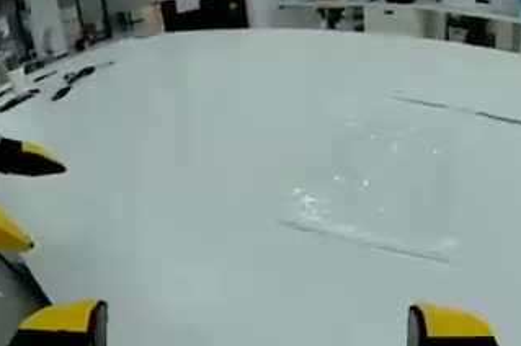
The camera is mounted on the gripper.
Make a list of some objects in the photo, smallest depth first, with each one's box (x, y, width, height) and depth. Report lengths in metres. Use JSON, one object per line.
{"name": "white cabinet", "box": [364, 5, 66, 33], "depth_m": 2.306}
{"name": "white cabinet", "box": [271, 5, 52, 24], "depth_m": 3.004}

